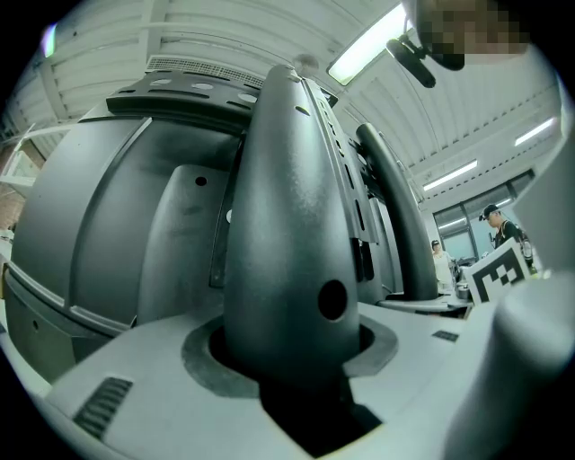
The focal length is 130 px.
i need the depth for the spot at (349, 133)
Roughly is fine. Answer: Maybe 137 cm.
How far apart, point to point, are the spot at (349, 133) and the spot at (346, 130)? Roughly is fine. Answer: Just about 7 cm.
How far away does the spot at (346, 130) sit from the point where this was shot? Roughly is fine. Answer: Close to 134 cm.
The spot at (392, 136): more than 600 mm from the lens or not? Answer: yes
